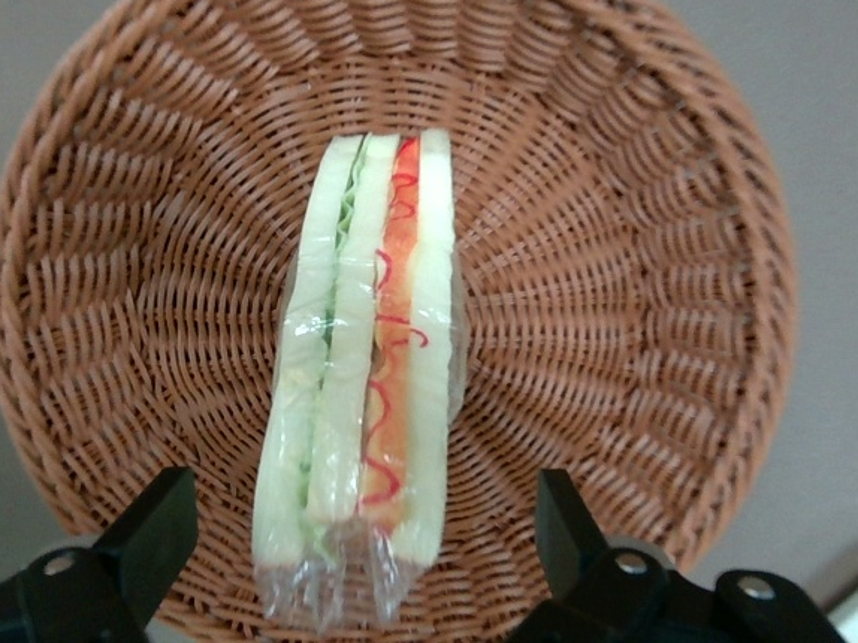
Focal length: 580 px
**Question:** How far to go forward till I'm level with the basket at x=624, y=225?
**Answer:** 0.09 m

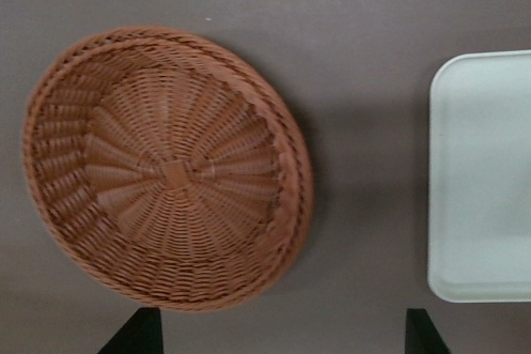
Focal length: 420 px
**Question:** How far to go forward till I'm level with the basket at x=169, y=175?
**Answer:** 0.29 m

